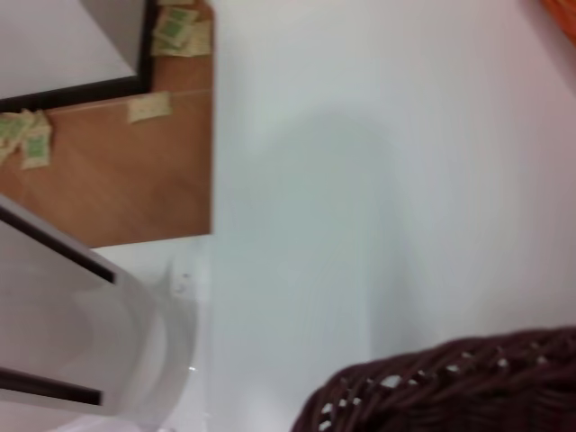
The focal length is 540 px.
1. closer one? the surface at (222, 172) / the surface at (485, 229)
the surface at (485, 229)
2. closer one? the surface at (316, 130) / the surface at (268, 335)
the surface at (268, 335)
3. closer one? the surface at (487, 40) / the surface at (513, 210)
the surface at (513, 210)
4. Can you tell how far the surface at (474, 202) is from the camera?
29.1 centimetres
5. dist the surface at (487, 40) to the surface at (316, 130)?
11.5 centimetres
